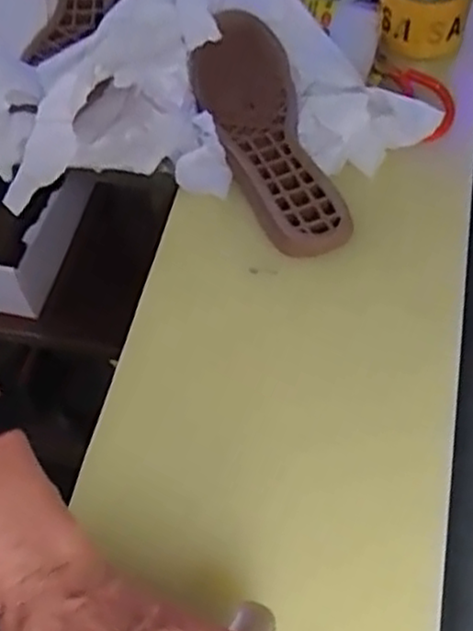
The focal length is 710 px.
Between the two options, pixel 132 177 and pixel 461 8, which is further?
pixel 461 8

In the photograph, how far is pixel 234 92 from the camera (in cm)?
72.9

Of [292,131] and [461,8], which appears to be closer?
[292,131]

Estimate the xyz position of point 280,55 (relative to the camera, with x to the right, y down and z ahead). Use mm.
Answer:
(44, -249, 735)

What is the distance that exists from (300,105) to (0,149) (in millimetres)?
291

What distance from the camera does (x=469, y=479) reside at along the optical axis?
552mm

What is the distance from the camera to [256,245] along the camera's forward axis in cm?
63.6

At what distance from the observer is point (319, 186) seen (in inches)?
25.53

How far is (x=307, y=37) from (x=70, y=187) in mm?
348

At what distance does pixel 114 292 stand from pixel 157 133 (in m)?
0.304

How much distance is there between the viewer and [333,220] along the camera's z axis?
628mm

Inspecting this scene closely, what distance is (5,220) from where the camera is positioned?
0.884 m

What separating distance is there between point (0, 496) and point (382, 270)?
384 mm

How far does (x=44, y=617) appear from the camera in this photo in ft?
1.124

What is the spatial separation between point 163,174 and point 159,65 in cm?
9.6

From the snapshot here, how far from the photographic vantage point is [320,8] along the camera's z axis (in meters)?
0.767

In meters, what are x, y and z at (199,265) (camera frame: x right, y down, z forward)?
(-0.031, -0.041, 0.620)

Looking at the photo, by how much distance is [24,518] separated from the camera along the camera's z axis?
0.360m

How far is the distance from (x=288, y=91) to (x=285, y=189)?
12.1cm

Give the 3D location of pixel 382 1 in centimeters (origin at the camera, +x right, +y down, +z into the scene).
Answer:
(15.0, -31.4, 77.1)
